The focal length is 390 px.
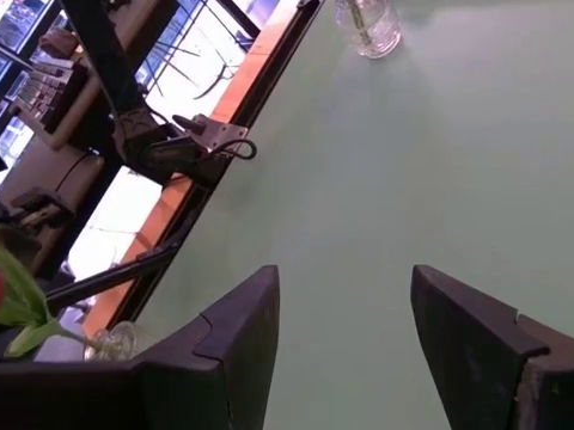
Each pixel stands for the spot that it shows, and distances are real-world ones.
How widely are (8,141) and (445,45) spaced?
311.9cm

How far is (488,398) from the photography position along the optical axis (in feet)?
0.22

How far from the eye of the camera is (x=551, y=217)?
0.30 meters

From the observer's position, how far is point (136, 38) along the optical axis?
33.69 inches

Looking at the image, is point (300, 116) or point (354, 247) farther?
point (300, 116)

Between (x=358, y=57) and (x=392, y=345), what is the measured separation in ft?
1.28

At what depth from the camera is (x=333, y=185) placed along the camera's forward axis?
18.62 inches

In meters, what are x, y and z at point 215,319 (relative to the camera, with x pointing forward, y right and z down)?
(0.072, -0.013, 0.019)

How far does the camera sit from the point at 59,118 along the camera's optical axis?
847 mm

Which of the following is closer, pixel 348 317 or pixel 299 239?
pixel 348 317

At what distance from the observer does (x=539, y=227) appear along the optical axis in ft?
1.01

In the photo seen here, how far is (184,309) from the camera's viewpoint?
1.812 ft

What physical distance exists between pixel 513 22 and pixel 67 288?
0.63 m

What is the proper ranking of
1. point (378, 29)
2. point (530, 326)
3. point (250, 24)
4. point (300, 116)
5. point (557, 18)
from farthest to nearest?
point (250, 24) > point (300, 116) > point (378, 29) > point (557, 18) > point (530, 326)

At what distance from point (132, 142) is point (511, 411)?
21.23 inches

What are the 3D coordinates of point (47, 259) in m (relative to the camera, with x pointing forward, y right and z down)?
(0.866, -0.510, 0.096)

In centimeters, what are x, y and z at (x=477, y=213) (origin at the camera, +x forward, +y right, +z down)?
(34.7, 17.7, -0.2)

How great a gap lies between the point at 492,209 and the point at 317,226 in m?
0.20

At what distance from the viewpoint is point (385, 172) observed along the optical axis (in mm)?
432

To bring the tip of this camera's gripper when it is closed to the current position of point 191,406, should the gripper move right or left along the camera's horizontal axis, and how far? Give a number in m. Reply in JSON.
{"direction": "left", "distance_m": 0.030}

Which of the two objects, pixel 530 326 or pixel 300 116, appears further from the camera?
pixel 300 116

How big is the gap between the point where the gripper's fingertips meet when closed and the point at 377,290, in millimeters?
287

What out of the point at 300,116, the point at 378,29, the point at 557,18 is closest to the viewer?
the point at 557,18

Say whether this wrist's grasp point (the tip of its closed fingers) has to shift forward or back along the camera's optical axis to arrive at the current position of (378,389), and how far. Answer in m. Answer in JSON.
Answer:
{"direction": "forward", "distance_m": 0.233}

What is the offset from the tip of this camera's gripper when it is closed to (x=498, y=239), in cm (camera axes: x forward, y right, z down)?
(21.7, 16.6, 0.3)

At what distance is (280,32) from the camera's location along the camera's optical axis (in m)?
0.69

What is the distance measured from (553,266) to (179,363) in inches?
12.81
